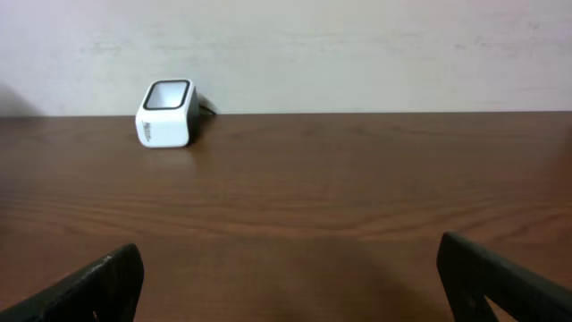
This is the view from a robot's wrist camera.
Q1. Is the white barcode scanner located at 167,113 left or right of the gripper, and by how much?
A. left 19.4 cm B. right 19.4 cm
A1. A

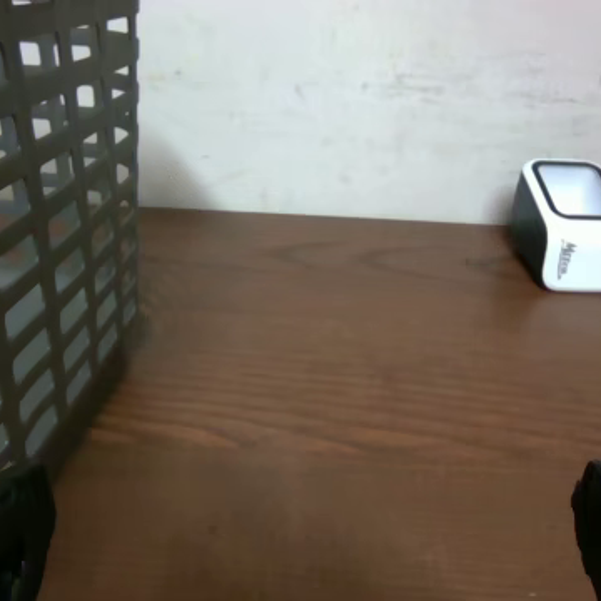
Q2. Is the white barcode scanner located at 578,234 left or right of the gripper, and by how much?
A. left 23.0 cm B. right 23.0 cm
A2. B

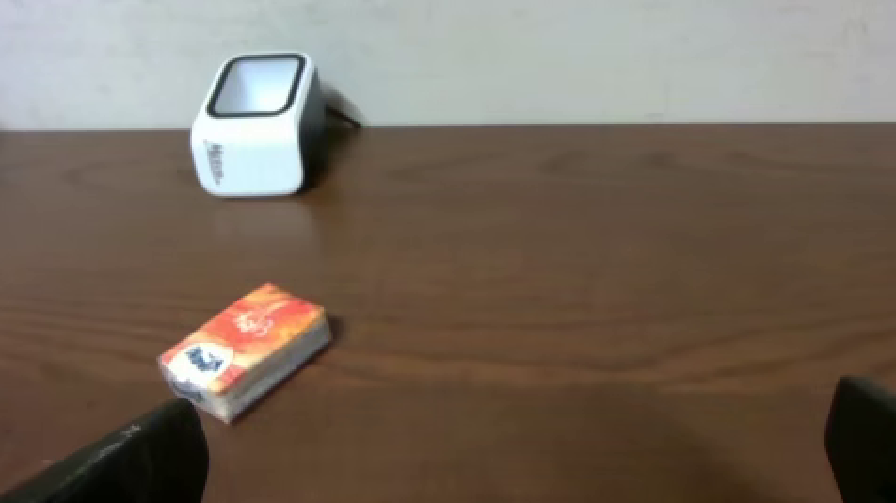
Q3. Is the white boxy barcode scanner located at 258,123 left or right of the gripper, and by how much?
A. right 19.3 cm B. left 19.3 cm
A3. B

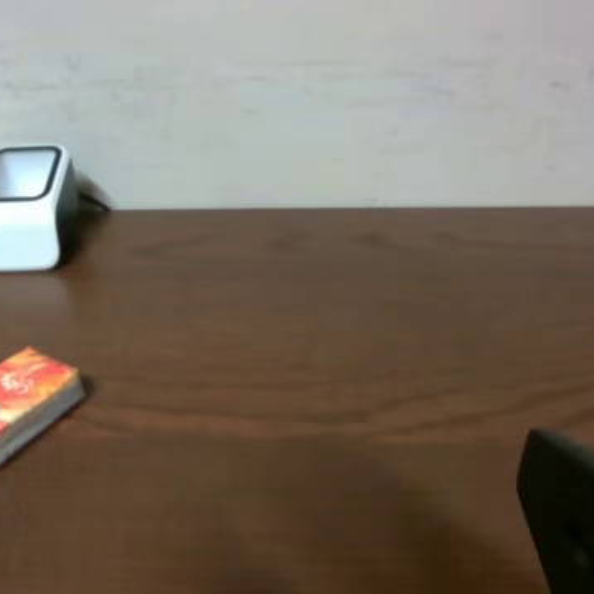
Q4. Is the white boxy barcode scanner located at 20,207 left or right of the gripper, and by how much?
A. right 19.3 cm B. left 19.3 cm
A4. B

